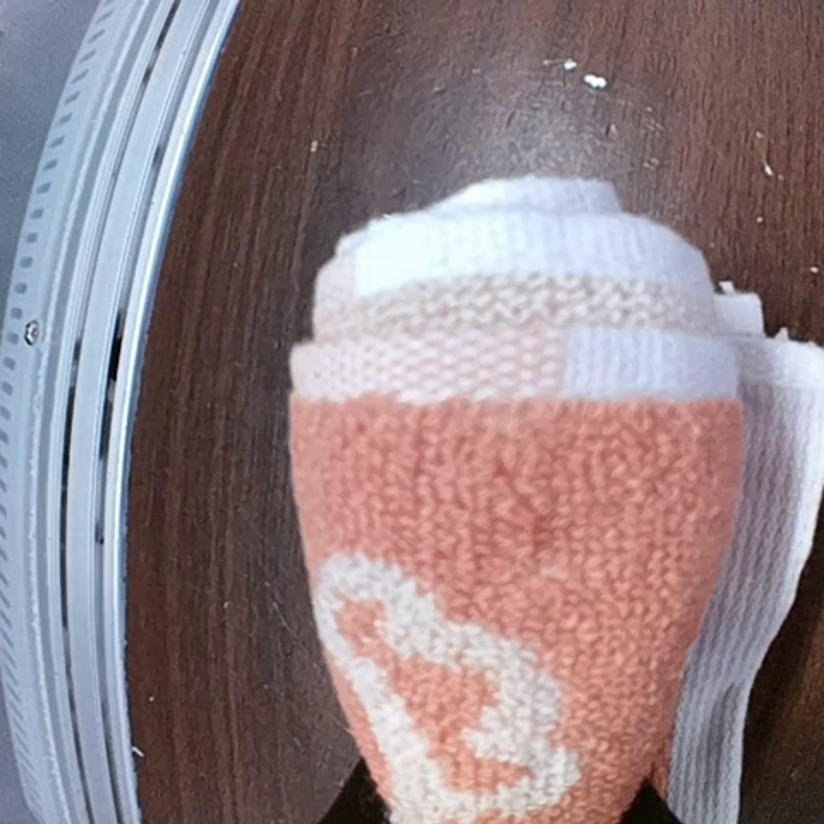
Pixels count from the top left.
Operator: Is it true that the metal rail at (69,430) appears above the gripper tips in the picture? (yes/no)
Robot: yes
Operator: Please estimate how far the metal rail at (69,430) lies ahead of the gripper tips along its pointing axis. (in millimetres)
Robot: 90 millimeters
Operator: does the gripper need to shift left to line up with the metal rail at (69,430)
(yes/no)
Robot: yes
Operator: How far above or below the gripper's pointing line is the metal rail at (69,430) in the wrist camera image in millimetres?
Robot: up by 12 millimeters
